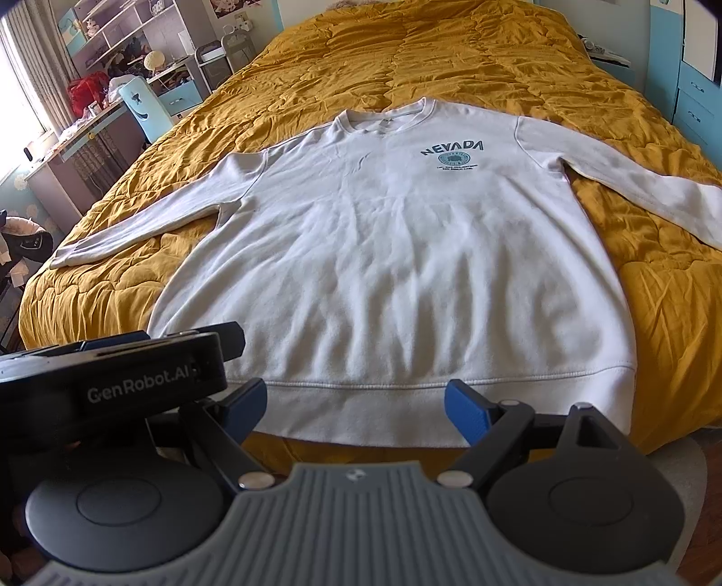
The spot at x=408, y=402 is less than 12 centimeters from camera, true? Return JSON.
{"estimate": false}
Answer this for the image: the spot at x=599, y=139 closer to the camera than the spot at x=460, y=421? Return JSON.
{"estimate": false}
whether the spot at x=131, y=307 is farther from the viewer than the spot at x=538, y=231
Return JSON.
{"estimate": true}
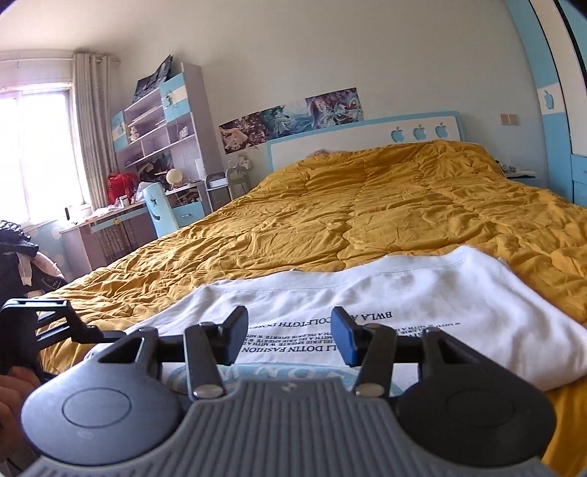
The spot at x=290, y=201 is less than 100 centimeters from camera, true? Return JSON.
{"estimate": false}
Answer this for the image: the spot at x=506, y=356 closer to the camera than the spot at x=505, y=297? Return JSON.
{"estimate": true}
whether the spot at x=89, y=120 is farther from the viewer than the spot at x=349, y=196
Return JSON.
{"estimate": true}
